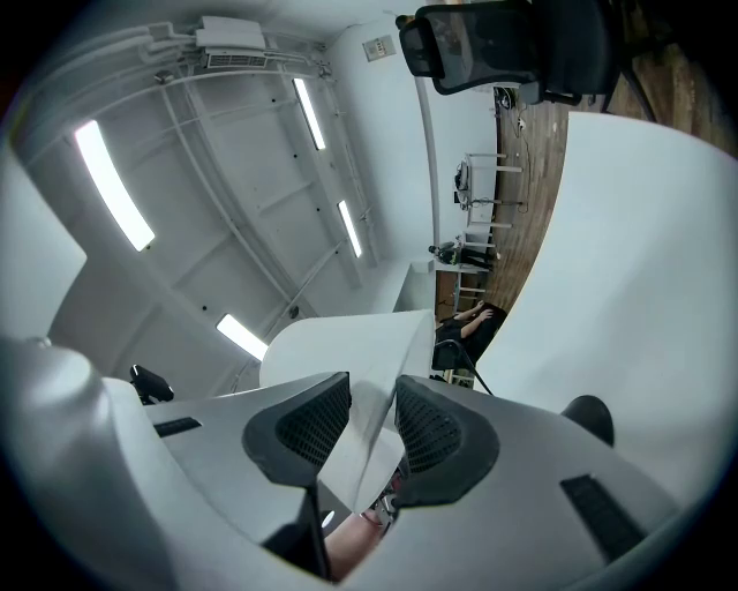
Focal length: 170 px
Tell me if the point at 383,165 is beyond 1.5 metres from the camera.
Yes
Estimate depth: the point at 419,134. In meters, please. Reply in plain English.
The camera depth at the point at 419,134 is 2.5 metres.
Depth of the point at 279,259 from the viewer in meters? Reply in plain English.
In camera coordinates, the point at 279,259 has a depth of 2.5 metres.
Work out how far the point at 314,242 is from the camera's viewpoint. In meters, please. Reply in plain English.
The point at 314,242 sits 3.2 metres from the camera.
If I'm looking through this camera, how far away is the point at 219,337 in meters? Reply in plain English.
The distance from the camera to the point at 219,337 is 1.9 metres.
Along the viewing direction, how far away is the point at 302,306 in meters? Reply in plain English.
From where the picture was taken, the point at 302,306 is about 3.1 metres away.
